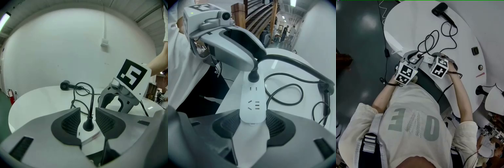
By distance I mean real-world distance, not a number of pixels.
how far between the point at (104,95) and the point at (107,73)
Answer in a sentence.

A straight line from the point at (104,95) to the point at (107,73) would be 483 mm long.

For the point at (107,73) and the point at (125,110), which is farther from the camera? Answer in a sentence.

Given the point at (107,73) and the point at (125,110), the farther one from the lens is the point at (107,73).

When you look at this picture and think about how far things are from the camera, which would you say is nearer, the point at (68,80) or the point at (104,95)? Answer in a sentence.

Between the point at (68,80) and the point at (104,95), the one closer to the camera is the point at (104,95).

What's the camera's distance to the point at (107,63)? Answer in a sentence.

The camera sees the point at (107,63) at a depth of 537 mm.

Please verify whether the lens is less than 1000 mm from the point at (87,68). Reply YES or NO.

YES

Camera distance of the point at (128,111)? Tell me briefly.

The depth of the point at (128,111) is 88 mm.

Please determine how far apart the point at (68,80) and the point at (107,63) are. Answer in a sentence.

The point at (68,80) and the point at (107,63) sit about 507 mm from each other.

